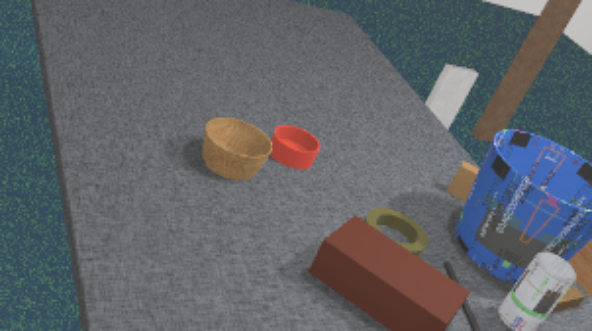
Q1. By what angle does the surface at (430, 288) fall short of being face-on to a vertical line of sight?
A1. ~0 deg.

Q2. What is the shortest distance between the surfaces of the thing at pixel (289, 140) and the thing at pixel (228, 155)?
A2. ~4.4 centimeters.

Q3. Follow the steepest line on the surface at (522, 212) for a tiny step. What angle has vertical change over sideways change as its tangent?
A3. ~83 deg.

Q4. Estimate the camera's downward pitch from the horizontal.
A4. ~29 deg.

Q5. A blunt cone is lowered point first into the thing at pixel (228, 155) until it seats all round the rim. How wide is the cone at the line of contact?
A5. ~11.0 centimeters.

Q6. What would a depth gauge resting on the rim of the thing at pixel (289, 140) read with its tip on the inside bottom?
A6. ~2.9 centimeters.

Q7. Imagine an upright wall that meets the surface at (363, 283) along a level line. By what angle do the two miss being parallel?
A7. ~1 deg.

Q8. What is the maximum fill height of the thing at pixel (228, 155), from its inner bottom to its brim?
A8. ~4.9 centimeters.

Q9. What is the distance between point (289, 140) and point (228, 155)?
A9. ~22.6 centimeters.

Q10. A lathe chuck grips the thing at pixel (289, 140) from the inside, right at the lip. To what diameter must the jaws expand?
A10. ~8.1 centimeters.

